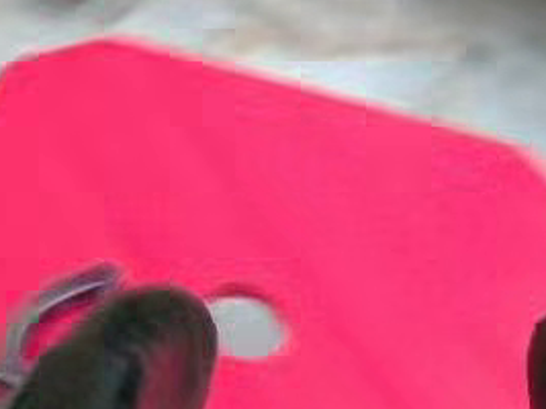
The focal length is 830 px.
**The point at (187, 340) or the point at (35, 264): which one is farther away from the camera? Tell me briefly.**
The point at (35, 264) is further.

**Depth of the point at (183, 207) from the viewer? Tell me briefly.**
Maybe 327 mm.

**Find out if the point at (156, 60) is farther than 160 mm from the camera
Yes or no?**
Yes

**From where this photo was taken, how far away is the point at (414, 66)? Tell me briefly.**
It's roughly 1051 mm from the lens.

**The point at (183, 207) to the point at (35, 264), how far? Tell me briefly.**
Somewhere around 61 mm.

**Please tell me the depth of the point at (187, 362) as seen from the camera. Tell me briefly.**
That's 89 mm.

